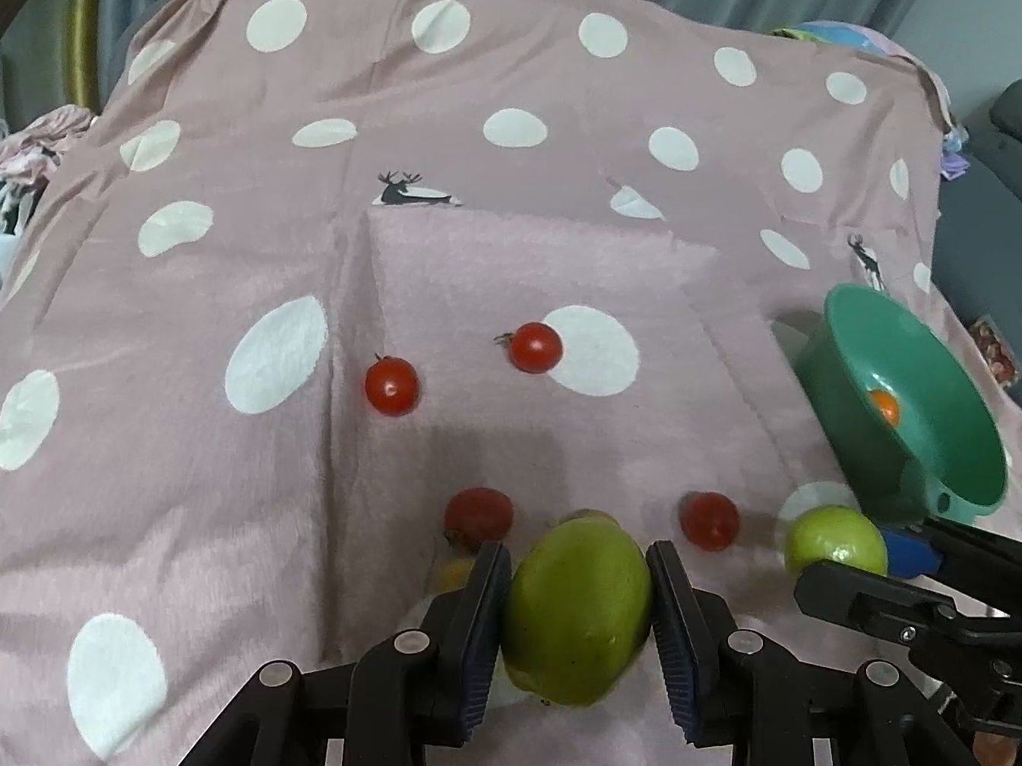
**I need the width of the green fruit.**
1.2 inches

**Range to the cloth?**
11.5 inches

